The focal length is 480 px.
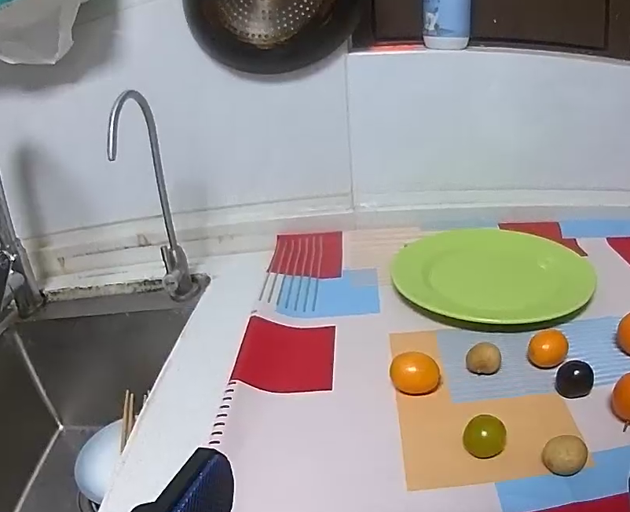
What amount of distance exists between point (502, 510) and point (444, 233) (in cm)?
38.7

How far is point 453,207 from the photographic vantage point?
61.0cm

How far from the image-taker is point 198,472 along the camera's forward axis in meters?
0.097

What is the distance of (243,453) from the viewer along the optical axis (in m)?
0.314

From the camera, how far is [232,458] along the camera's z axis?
307 millimetres

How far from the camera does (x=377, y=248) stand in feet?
1.952

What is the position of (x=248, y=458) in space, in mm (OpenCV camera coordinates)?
(-51, 136, 311)

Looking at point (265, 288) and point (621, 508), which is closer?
point (621, 508)

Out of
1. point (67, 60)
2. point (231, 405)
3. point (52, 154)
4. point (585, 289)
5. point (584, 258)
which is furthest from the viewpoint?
point (52, 154)

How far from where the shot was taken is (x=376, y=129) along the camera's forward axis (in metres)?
0.592

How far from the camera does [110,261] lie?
68.0 cm

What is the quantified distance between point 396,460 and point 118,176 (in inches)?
21.63

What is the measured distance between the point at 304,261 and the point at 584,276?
1.057 ft

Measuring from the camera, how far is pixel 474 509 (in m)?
0.245

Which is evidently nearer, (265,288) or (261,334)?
(261,334)

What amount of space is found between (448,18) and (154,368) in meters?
0.574

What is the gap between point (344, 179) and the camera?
0.624m

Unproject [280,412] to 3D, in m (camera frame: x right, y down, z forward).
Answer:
(-0.029, 0.117, 0.353)

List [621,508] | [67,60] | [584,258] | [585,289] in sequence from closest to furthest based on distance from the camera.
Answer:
1. [621,508]
2. [585,289]
3. [584,258]
4. [67,60]

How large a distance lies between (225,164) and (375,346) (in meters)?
0.340

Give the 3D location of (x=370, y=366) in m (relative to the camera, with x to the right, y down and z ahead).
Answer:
(0.045, 0.091, 0.391)

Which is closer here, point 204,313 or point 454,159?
point 204,313
